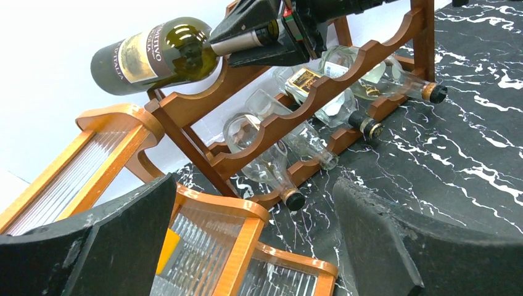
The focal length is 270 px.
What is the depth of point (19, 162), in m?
0.570
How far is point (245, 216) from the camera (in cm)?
27.4
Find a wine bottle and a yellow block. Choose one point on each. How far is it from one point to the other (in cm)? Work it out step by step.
Wine bottle: pixel (387, 80), depth ≈ 52.3 cm
Yellow block: pixel (171, 240), depth ≈ 28.1 cm
Gap in the image plane ≈ 41.9 cm
Depth gap = 52.3 − 28.1 = 24.2 cm
Distance = √(gap in the image plane² + depth gap²) = √(41.9² + 24.2²) = 48.4 cm
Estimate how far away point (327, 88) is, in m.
0.392
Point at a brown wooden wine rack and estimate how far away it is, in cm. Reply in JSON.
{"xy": [179, 109], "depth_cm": 30.2}
